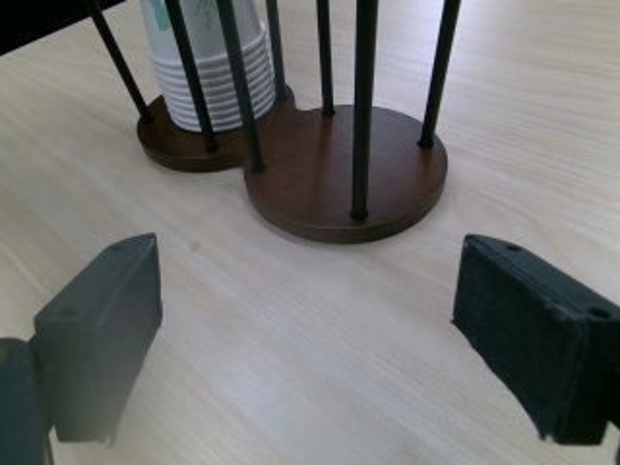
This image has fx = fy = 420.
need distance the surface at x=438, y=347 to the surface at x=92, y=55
0.415m
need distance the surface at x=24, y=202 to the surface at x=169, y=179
0.094m
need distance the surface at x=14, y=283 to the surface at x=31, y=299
0.018m
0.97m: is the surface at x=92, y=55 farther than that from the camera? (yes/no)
No
